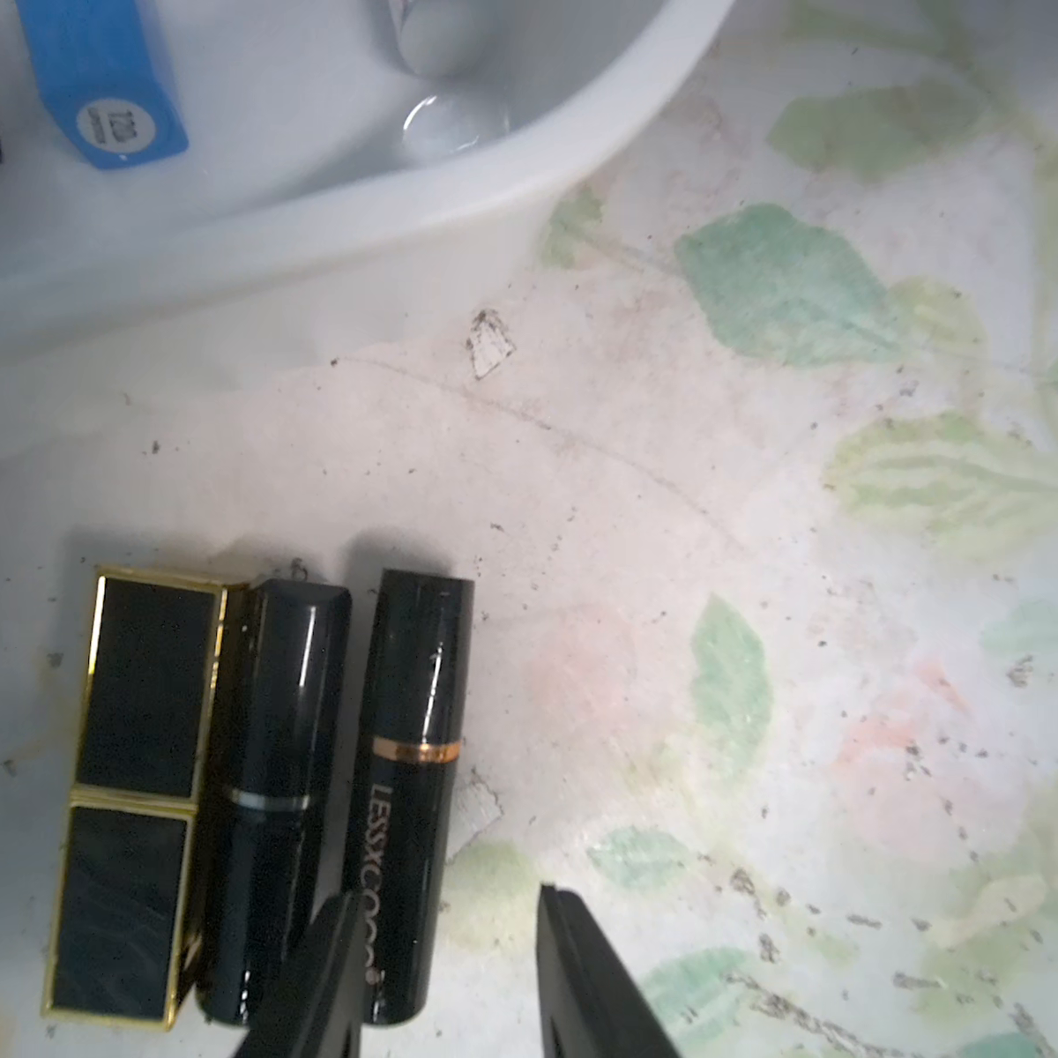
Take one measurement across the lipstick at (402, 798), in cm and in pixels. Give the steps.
Physical size: about 1.8 cm
Endpoints: (352, 793), (449, 804)
Size in the image = sqrt((449 - 352)^2 + (804 - 793)^2) = 98 px
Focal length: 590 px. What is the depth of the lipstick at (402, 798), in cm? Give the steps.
Distance from the camera = focal length * physical size / size in the image = 590 * 1.8 / 98 = 10.8 cm
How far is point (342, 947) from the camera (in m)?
0.08
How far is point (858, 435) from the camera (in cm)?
12.8
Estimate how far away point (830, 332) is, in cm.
12.7
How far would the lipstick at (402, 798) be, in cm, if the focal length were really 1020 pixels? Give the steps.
Distance from the camera = focal length * physical size / size in the image = 1020 * 1.8 / 98 = 18.7 cm
